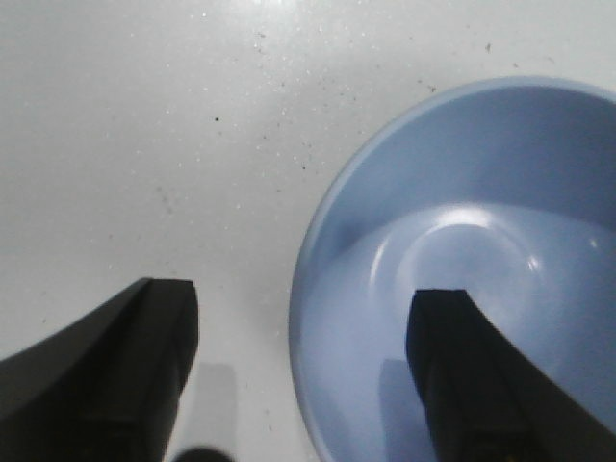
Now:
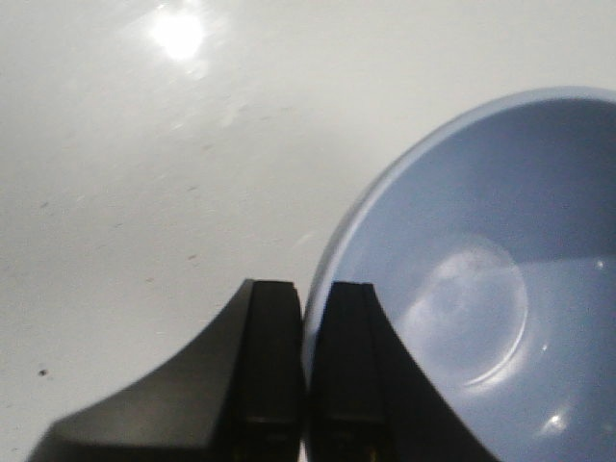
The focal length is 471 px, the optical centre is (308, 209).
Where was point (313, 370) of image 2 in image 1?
on the gripper
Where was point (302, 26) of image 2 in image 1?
out of view
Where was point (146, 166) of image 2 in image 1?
[358, 105]
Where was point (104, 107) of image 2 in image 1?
[321, 14]
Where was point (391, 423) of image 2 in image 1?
on the gripper
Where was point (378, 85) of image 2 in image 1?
out of view
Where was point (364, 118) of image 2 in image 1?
out of view
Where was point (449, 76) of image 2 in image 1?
out of view
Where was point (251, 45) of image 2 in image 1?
out of view
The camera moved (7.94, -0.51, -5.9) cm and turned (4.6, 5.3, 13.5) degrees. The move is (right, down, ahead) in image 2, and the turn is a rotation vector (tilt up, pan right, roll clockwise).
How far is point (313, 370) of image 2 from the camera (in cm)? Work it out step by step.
Match in image 1: it moves with the camera, so can't triangulate
Depth ≈ 8.9 cm
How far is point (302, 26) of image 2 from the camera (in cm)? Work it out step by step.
Match in image 1: out of view, so can't triangulate
Depth ≈ 26.9 cm
